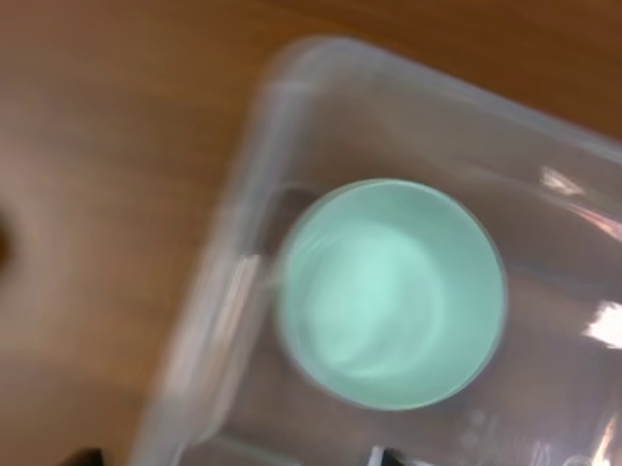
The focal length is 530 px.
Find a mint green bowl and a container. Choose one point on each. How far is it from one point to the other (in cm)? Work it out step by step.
Mint green bowl: pixel (392, 305), depth: about 31.1 cm
Container: pixel (614, 389), depth: about 33.8 cm
Gap in the image plane: about 16.3 cm
Depth gap = 33.8 - 31.1 = 2.7 cm
Straight-line distance = sqrt(gap in the image plane^2 + depth gap^2) = sqrt(16.3^2 + 2.7^2) = 16.5 cm
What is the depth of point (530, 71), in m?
0.37
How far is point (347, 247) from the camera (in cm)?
31.3
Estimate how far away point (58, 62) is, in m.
0.34
